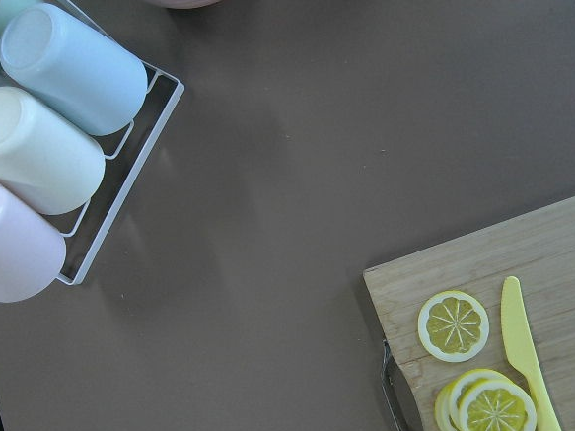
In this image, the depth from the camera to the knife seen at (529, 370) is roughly 14 in.
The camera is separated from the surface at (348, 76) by 17 in.
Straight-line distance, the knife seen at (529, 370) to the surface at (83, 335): 16 in.
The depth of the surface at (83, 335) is 18 in.
